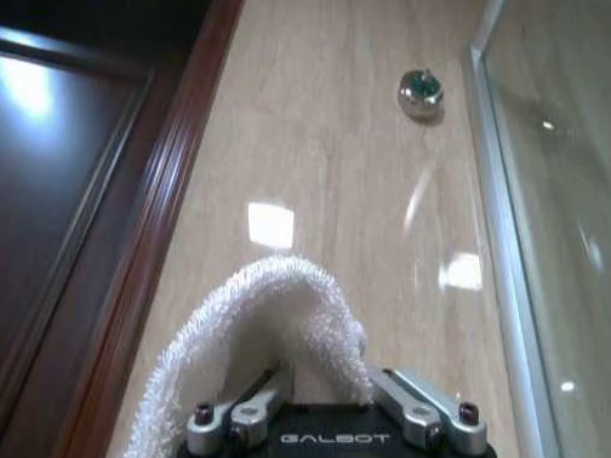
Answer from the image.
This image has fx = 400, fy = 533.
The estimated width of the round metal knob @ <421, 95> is 9.4 cm.
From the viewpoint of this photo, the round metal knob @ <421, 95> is 82.3 cm away.
